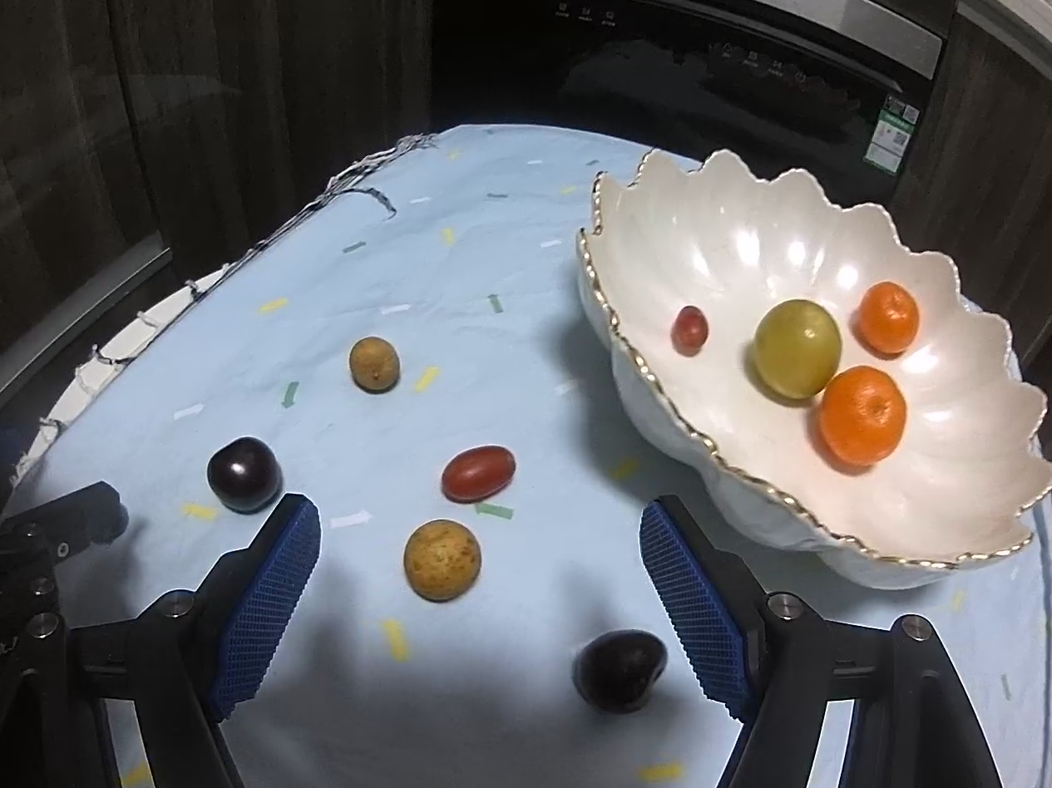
If only the left half of the picture were blacked out, would the white scalloped bowl located at column 723, row 241 be mostly blacked out too? Answer: no
Were the white scalloped bowl located at column 723, row 241 exchanged with an item placed at the very middle of the picture, in which direction, left or right, would the item be carried? Answer: right
